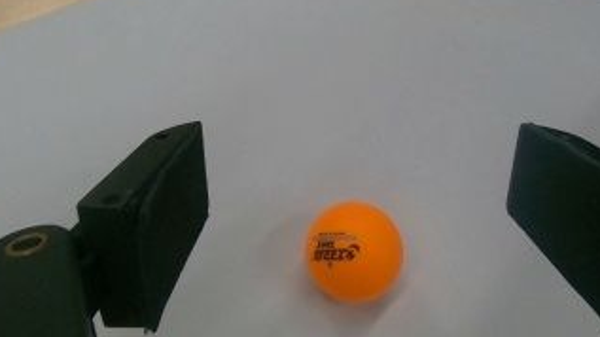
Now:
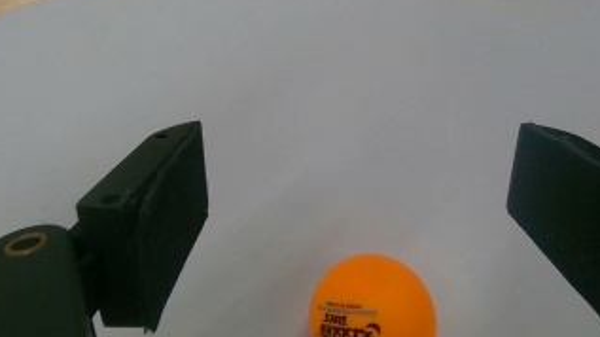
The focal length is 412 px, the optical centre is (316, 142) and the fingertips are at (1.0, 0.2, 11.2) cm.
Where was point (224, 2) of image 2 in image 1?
[226, 10]
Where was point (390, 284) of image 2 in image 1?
[367, 219]
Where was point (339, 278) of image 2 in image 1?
[328, 216]
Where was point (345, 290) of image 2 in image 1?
[333, 223]
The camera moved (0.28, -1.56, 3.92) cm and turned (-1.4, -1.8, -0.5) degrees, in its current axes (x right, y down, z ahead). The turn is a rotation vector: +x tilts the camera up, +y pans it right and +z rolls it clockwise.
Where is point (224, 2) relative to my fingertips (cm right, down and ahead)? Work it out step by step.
In image 1: (226, 10)
Lens distortion: small
With the camera's turn undone = (226, 10) rotated by (1.4, 1.8, 0.5) degrees = (240, -1)
Parallax in x = 240 - 224 = 16 px
Pixels from centre = 240 - 316 = -76 px
Depth = (focal length × move right - pixels from centre × move ahead) / parallax = (412 × 0.28 - (-76) × 3.92) / 16 = (115.36 - (-297.92)) / 16 = 413.28 / 16 = 25.8 cm
Right of the camera = (x - centre x) × depth / focal length = (224 - 316) × 25.8 / 412 = -5.8 cm
Down from the camera = (y - centre y) × depth / focal length = (2 - 142) × 25.8 / 412 = -8.8 cm
From the fingertips = (right, down, depth) - fingertips = (-5.8, -8.8, 25.8) - (1.0, 0.2, 11.2) = (-6.8, -9.0, 14.6) cm
Between the fingers? no
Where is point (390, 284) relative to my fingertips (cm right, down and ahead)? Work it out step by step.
In image 1: (367, 219)
Lens distortion: small
With the camera's turn undone = (367, 219) rotated by (1.4, 1.8, 0.5) degrees = (379, 209)
Parallax in y = 209 - 284 = -75 px
Pixels from centre = 209 - 142 = 67 px
Depth = (focal length × move down - pixels from centre × move ahead) / parallax = (412 × (-1.56) - 67 × 3.92) / (-75) = (-642.72 - 262.64) / (-75) = -905.36 / (-75) = 12.1 cm
Right of the camera = (x - centre x) × depth / focal length = (390 - 316) × 12.1 / 412 = 2.2 cm
Down from the camera = (y - centre y) × depth / focal length = (284 - 142) × 12.1 / 412 = 4.2 cm
From the fingertips = (right, down, depth) - fingertips = (2.2, 4.2, 12.1) - (1.0, 0.2, 11.2) = (1.2, 4.0, 0.9) cm
Between the fingers? no
